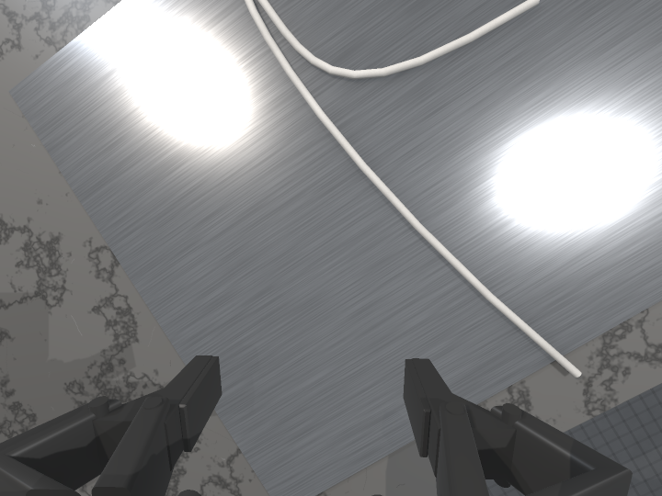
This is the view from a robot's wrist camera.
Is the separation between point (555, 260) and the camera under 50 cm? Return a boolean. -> true
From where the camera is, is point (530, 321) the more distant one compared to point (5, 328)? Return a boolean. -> false
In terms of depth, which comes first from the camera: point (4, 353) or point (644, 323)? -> point (644, 323)
